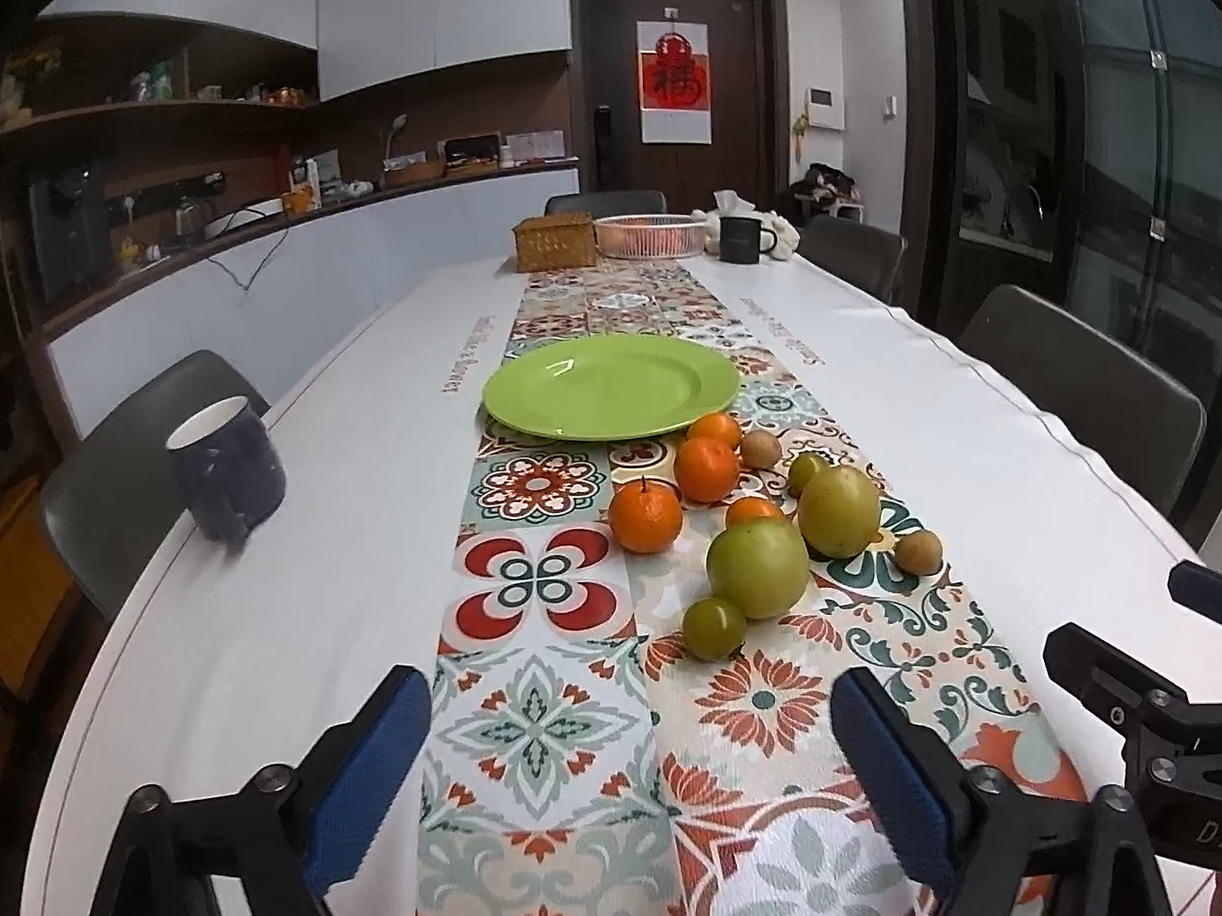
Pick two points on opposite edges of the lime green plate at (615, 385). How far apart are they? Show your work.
Real size ~ 21.7 cm
Edge pixels: (484, 387), (738, 387)
Size in pixels = 738 - 484 = 254 px
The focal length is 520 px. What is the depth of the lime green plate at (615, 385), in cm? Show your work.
Distance = focal length * real size / size in pixels = 520 * 21.7 / 254 = 44.4 cm
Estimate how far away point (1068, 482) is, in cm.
33.6
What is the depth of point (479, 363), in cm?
53.7
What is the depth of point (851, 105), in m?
1.63
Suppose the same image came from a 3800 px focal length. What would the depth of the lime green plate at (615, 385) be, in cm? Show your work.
Distance = focal length * real size / size in pixels = 3800 * 21.7 / 254 = 324.6 cm
